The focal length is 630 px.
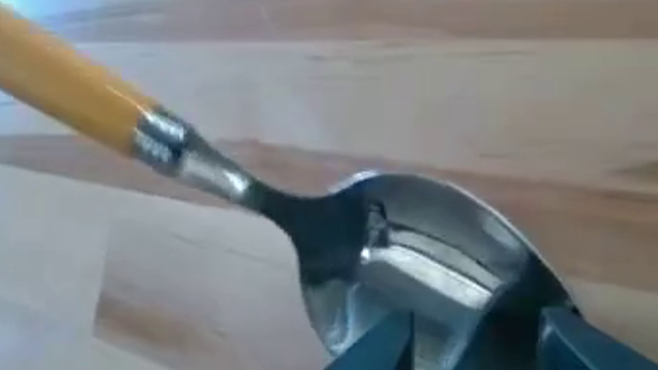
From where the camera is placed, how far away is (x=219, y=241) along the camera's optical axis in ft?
0.556

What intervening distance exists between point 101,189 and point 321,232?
0.331 feet

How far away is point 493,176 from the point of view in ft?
0.404

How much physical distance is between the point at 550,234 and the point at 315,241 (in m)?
0.048

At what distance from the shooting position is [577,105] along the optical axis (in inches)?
4.50

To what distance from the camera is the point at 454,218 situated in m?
0.120

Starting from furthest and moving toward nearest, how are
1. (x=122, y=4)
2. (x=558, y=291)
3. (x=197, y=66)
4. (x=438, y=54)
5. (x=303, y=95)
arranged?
1. (x=122, y=4)
2. (x=197, y=66)
3. (x=303, y=95)
4. (x=438, y=54)
5. (x=558, y=291)

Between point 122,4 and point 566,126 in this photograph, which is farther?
point 122,4

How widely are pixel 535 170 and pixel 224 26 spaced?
10.1 cm

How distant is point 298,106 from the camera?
0.159 metres

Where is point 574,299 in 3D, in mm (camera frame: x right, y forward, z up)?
(45, 109, -21)

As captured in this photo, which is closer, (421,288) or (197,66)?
(421,288)

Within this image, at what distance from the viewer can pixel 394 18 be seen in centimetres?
14.5

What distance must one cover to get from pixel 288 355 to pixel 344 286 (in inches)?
1.18

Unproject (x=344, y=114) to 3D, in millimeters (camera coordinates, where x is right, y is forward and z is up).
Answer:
(4, 150, 16)

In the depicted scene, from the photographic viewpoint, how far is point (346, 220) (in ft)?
0.428

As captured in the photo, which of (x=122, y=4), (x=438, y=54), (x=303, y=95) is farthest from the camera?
(x=122, y=4)

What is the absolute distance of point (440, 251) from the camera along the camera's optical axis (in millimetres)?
120

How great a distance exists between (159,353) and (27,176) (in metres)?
0.093

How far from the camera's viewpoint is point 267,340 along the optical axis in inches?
6.06

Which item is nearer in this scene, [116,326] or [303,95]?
[303,95]

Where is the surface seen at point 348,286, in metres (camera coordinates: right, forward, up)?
(0.004, 0.130, -0.021)
